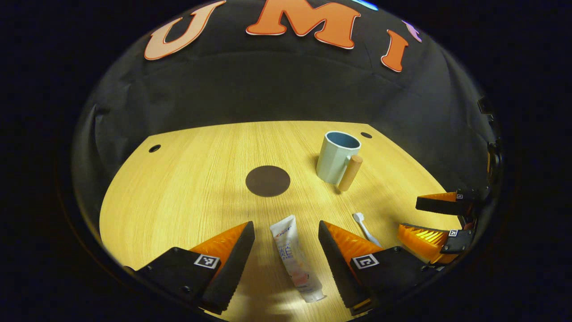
The estimated depth of the cup near 336,155 from the camera is 27.0 cm.
Between the dark round coaster near 268,180 and the white toothpaste tube near 295,258, the one lying at greater depth is the dark round coaster.
distance from point 178,222 to the cup near 336,155 is roughly 34.4 cm
